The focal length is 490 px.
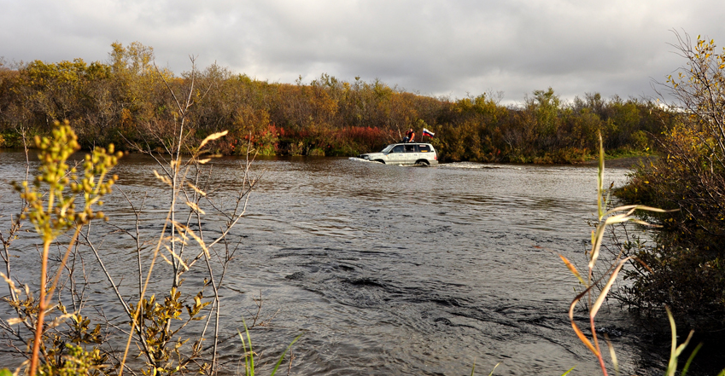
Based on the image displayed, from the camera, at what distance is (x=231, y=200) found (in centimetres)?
1230

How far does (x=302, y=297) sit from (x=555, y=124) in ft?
126

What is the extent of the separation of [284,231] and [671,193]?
6251mm

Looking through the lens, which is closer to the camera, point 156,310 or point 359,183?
point 156,310

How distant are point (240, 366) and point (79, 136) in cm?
3584

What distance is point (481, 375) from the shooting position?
3750 millimetres

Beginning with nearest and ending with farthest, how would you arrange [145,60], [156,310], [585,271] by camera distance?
1. [156,310]
2. [585,271]
3. [145,60]

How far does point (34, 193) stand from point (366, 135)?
127 ft

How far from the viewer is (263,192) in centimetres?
1460

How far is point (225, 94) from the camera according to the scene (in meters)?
44.2

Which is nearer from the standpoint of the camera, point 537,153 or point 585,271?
point 585,271

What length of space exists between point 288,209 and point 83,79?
42.1 m

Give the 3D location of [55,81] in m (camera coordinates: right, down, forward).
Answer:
(-27.18, -9.48, 44.90)

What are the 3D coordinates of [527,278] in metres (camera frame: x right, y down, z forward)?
(2.13, 1.17, 6.28)

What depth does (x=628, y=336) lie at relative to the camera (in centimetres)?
439

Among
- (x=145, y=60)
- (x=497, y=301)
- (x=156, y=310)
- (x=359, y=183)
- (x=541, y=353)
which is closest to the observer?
(x=156, y=310)

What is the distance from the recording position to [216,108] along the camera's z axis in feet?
138

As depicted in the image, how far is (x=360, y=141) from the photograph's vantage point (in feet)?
129

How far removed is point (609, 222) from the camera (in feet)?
3.73

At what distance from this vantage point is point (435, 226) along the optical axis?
999cm

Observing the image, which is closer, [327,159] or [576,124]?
[327,159]

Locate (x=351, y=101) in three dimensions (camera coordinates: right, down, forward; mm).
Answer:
(-1156, -9382, 52906)

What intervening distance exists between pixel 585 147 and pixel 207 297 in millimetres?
39093
